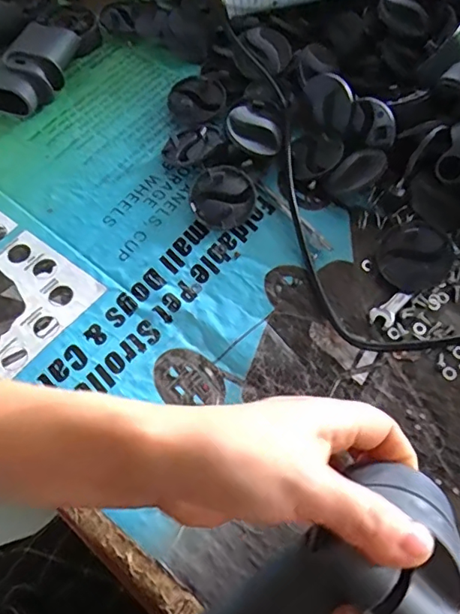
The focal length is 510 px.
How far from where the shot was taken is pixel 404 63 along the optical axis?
51.3 cm

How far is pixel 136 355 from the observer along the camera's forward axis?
1.285ft

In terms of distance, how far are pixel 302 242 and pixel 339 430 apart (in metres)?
0.224

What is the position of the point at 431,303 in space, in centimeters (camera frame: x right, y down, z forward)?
(16.0, -0.3, 41.0)

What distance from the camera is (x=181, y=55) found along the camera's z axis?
0.561 m

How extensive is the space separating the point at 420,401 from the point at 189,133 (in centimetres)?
31.5

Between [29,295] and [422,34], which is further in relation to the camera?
[422,34]

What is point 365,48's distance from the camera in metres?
0.518

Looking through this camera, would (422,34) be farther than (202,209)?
Yes

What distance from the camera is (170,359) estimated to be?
391mm

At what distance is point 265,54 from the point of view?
0.515m

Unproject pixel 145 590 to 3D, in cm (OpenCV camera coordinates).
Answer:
(-5.2, 17.6, 32.0)

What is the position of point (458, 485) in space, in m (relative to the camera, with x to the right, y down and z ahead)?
(0.155, 0.121, 0.349)

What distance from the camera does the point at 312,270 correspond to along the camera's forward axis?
0.423 m

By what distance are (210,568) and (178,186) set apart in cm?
31.3

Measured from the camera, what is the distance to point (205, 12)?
573mm

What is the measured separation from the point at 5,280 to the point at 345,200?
296mm

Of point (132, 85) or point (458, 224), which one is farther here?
point (132, 85)

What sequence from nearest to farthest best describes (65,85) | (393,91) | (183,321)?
(183,321)
(393,91)
(65,85)

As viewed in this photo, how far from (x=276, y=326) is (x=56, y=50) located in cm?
37.0

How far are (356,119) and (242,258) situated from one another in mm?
168

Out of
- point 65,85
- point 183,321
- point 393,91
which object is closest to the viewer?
point 183,321

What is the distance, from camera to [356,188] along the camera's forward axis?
1.442ft
